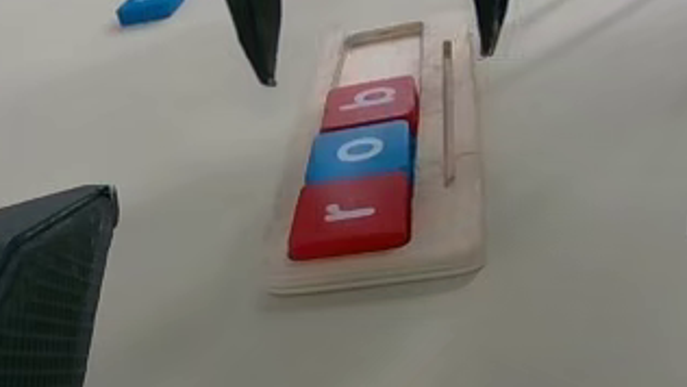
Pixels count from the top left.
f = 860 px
Input: What is the position of the red tile expressed in the camera frame? Axes: x forward, y left, z up. Answer in cm.
Output: 22.2, 0.2, -1.3
